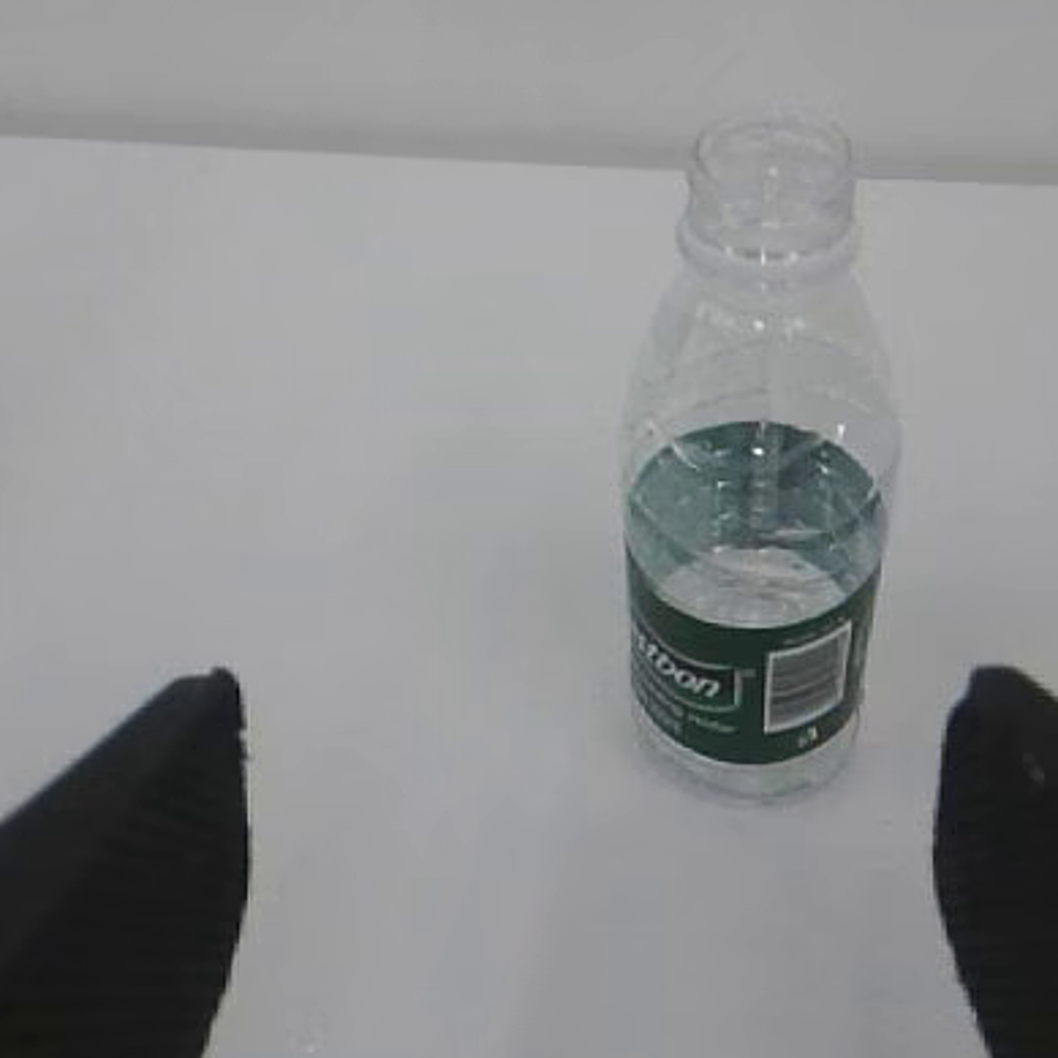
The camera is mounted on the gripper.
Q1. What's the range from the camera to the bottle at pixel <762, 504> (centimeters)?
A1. Roughly 26.3 centimeters

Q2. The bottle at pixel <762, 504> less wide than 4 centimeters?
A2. Nope

